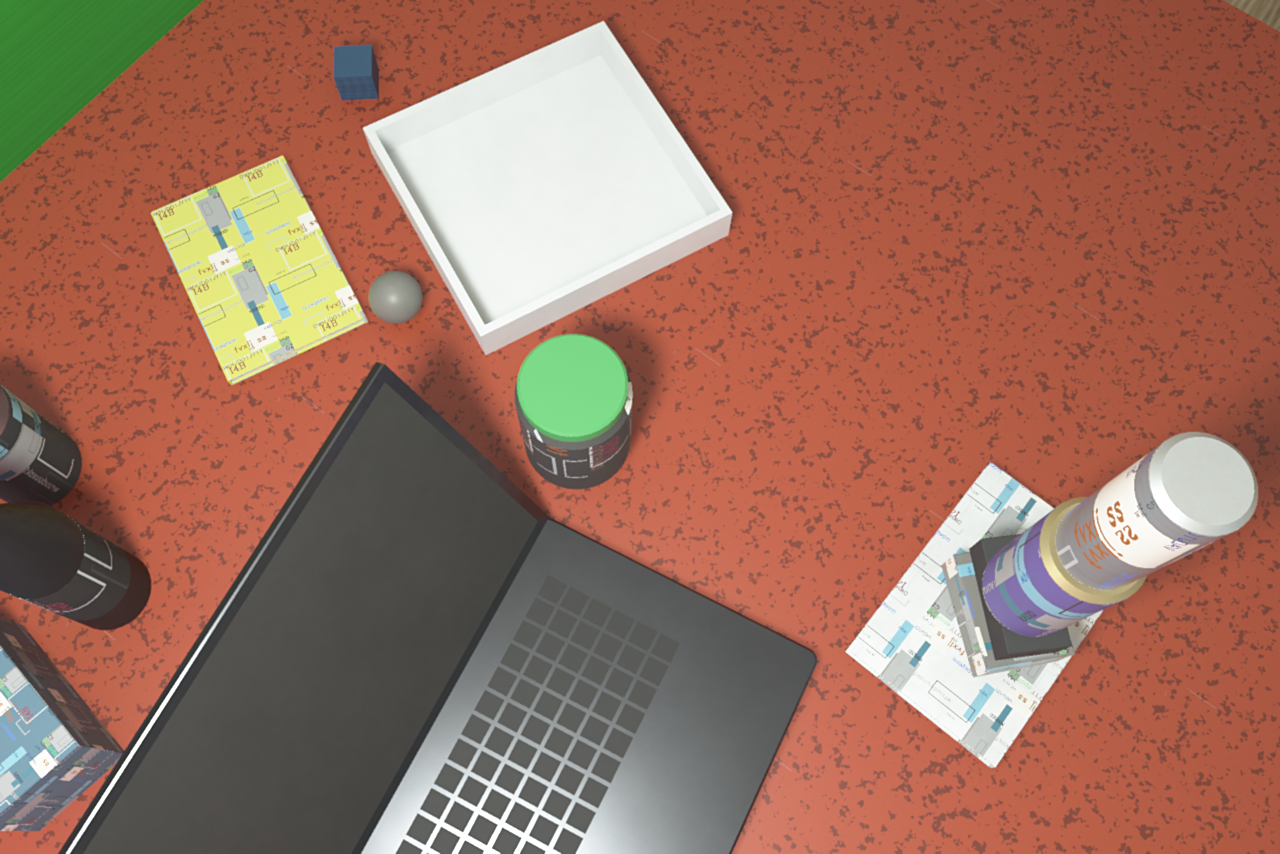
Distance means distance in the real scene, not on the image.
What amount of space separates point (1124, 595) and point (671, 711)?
1.056 ft

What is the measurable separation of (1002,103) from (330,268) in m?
0.610

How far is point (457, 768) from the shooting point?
80.4 cm

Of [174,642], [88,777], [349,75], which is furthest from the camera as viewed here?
[349,75]

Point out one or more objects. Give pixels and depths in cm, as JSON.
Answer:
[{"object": "tray", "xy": [547, 185], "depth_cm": 98.0}, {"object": "jar", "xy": [574, 411], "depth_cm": 78.2}]

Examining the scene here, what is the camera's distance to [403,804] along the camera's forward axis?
79.5 cm

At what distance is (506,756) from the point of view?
2.649 ft

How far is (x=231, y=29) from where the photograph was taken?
1.033 m

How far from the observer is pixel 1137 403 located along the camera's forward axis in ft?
3.032

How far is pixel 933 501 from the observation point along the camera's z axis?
0.892m

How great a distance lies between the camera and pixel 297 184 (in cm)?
96.8

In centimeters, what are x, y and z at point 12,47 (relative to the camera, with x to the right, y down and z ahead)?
(-63.2, -38.2, 114.3)

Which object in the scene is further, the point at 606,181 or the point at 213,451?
the point at 606,181

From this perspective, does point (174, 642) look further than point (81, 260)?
No

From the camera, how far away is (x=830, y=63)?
1033mm

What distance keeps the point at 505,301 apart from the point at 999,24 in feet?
1.746

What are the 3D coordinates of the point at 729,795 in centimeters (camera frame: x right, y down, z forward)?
(6.3, 26.0, 80.1)

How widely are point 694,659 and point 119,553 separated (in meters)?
0.420
